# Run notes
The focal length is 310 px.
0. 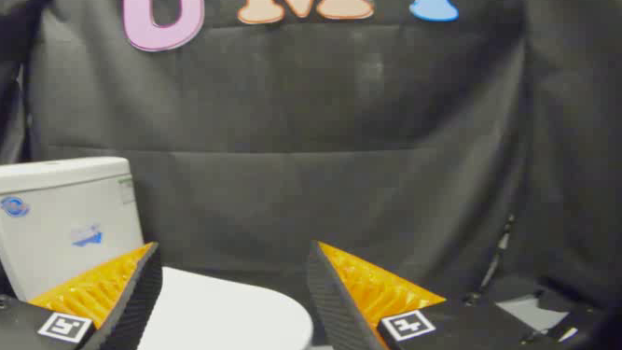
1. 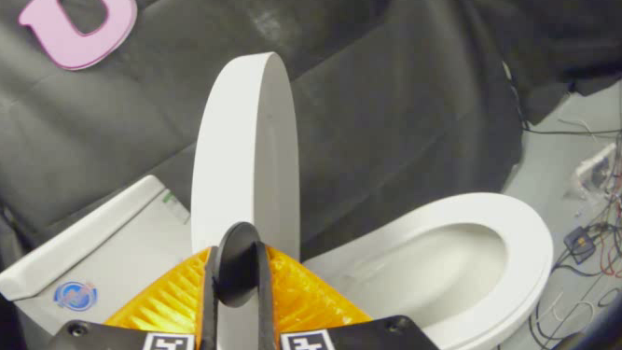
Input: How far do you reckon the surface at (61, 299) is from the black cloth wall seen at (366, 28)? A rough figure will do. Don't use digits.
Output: Eighty-nine centimetres
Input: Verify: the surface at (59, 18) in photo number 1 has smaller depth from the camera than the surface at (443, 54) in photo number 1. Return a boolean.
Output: True
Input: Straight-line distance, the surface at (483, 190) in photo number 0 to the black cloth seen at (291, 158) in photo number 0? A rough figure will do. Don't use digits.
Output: Fifty centimetres
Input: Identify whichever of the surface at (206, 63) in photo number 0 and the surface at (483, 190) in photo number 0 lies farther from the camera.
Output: The surface at (483, 190) in photo number 0
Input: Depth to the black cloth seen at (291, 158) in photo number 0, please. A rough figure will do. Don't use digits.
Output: Sixty-six centimetres
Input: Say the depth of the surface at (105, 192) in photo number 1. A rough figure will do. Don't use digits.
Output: Sixty centimetres
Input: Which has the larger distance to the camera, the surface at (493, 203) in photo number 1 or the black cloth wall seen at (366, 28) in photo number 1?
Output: The black cloth wall seen at (366, 28) in photo number 1
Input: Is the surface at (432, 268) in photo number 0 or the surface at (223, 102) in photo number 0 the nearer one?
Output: The surface at (223, 102) in photo number 0
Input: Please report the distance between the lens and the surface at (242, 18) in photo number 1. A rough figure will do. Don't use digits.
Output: Sixty-one centimetres
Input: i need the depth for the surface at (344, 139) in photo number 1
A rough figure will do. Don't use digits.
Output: Seventy-eight centimetres
